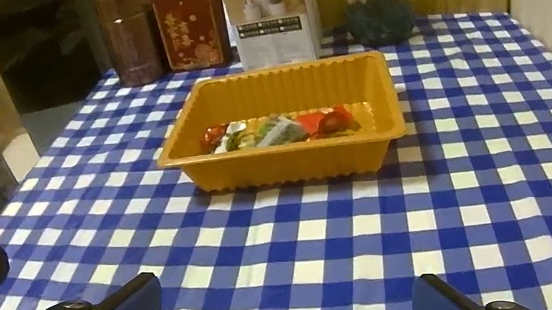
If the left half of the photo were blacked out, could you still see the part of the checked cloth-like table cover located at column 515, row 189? yes
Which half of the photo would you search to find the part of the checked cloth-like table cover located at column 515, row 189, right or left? right
